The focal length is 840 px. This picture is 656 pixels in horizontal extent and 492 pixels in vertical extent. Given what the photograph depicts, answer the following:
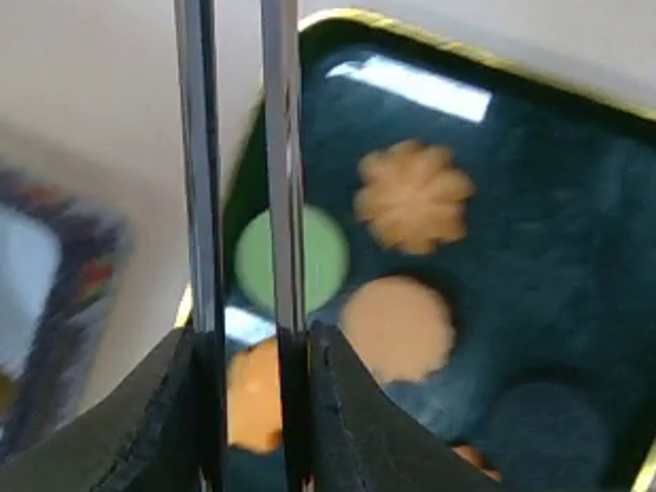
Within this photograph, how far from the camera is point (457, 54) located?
0.296 meters

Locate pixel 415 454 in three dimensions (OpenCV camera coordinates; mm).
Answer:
(9, 22, 88)

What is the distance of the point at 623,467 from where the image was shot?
0.990ft

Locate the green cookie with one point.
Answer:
(317, 264)

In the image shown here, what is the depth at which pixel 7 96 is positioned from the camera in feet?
1.228

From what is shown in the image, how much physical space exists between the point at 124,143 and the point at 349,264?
0.115 m

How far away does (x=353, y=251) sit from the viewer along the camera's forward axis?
1.064 feet

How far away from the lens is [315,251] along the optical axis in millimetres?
327

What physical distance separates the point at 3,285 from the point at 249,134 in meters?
0.125

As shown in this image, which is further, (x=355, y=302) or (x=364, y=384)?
(x=355, y=302)

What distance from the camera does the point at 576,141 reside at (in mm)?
302

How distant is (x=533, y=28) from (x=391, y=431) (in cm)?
24.7

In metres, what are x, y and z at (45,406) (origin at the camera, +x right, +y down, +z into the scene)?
(-0.119, 0.067, 0.348)

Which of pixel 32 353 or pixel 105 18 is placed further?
pixel 105 18

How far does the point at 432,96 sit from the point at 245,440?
155mm

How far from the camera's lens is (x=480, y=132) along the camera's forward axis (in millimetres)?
311

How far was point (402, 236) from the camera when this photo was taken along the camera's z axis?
1.044 feet

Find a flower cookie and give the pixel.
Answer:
[412,196]

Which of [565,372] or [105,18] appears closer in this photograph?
[565,372]
